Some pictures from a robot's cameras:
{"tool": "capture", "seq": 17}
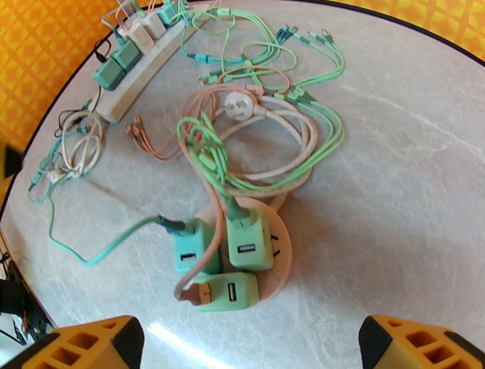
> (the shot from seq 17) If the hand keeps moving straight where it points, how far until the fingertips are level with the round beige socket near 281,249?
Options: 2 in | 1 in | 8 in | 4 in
4 in
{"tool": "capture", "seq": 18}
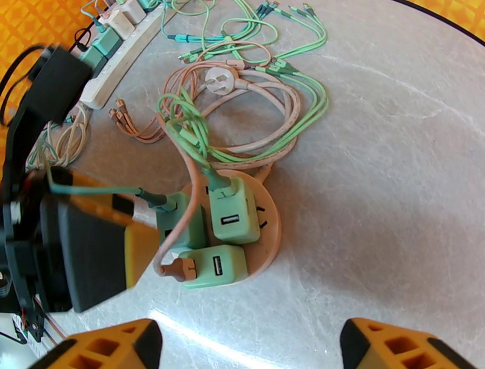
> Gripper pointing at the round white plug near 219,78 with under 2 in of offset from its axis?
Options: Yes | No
No
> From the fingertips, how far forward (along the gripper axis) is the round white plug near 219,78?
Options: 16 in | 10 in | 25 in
10 in
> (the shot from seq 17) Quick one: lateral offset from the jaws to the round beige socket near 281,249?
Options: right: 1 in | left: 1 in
right: 1 in
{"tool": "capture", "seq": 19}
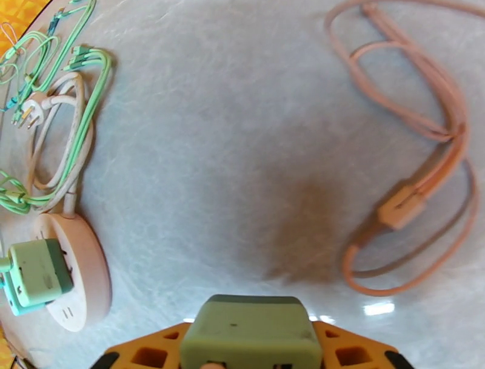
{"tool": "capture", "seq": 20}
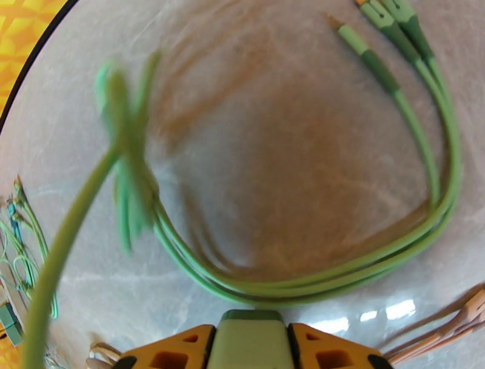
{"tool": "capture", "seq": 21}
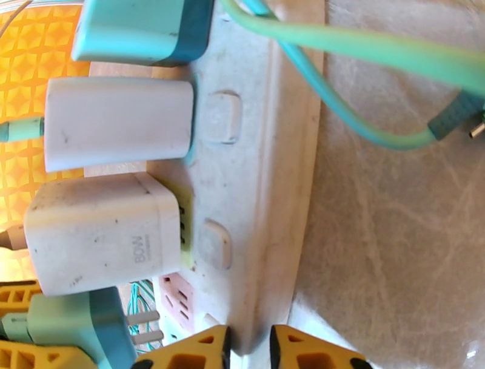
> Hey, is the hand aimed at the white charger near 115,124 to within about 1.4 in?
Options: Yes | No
No
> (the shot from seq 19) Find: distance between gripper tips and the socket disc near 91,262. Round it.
5 in.
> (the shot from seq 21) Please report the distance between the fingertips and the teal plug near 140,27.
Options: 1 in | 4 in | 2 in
4 in
